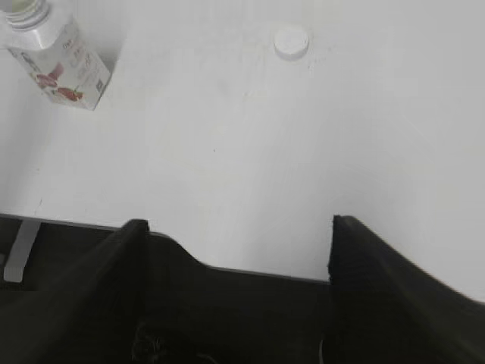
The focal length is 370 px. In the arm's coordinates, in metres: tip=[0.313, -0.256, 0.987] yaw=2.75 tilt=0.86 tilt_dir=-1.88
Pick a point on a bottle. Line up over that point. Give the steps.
Bottle: pixel (41, 33)
Where the gripper would land: (270, 327)
Error right in the image: about -0.185 m
Error up in the image: about 0.223 m
Image right, in the arm's axes = (cos(yaw), sin(yaw)) = (cos(2.75), sin(2.75)) = (-0.924, 0.382)
Image up, in the arm's axes = (-sin(yaw), cos(yaw)) = (-0.382, -0.924)
Move = error right * image right + error up * image up = -0.185 * (-0.924, 0.382) + 0.223 * (-0.382, -0.924) = (0.086, -0.277) m
Target = tip + move = (0.313, -0.256) + (0.086, -0.277) = (0.399, -0.533) m
Length of the move = sqrt(0.086^2 + (-0.277)^2) = 0.290 m
Lined up before the move (within 0.02 m)? 0.290 >= 0.02, so no
